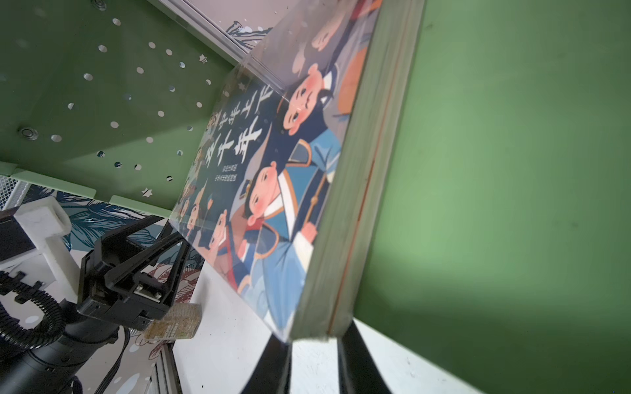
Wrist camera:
The cartoon-covered book at (273, 190) is how far from the camera? [inches] Number only.
3.8

the camera and point (159, 57) less than 4 inches apart?
No

Which one is closer to the lens, point (172, 278) or point (84, 158), in this image?
point (84, 158)

Give me the depth of point (112, 354). [inches] Number only.
19.8

